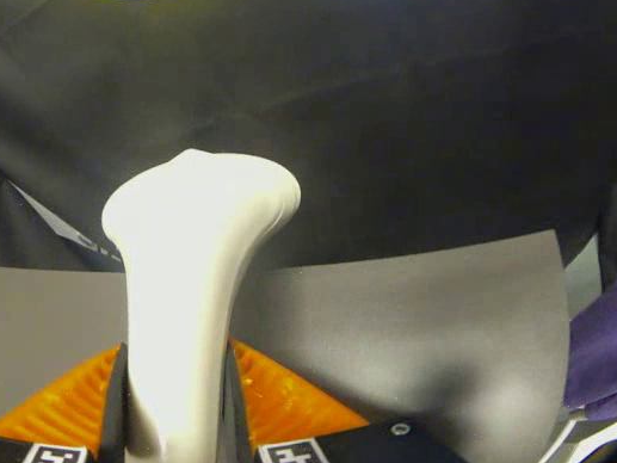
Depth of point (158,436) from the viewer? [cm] 10.6 centimeters.
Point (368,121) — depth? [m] 0.608 meters.
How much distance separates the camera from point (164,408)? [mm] 110 millimeters.
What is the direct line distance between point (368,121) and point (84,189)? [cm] 61.5 centimeters.
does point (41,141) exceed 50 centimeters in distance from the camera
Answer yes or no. Yes.
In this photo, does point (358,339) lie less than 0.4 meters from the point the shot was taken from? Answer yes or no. Yes.
